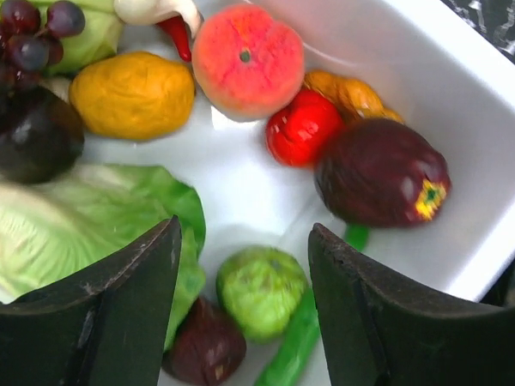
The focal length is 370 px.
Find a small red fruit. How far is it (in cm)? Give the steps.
Pixel: (303, 128)
Edge pixels: (277, 160), (324, 97)
Span in the image = √((324 − 277)² + (160 − 97)²) = 79 px
Real span ≈ 5.7 cm
Distance from the camera = focal length × real span / span in the image = 370 × 5.7 / 79 = 26.7 cm
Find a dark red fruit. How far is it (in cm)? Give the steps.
Pixel: (380, 171)
Edge pixels: (314, 173), (448, 173)
Span in the image = 448 − 314 = 134 px
Real span ≈ 7.9 cm
Distance from the camera = focal length × real span / span in the image = 370 × 7.9 / 134 = 21.8 cm
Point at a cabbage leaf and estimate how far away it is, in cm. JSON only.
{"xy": [62, 223], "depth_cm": 23.6}
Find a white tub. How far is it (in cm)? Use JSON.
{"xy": [491, 120], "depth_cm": 19.0}
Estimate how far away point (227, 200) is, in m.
0.32
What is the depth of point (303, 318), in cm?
25.5
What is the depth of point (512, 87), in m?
0.17
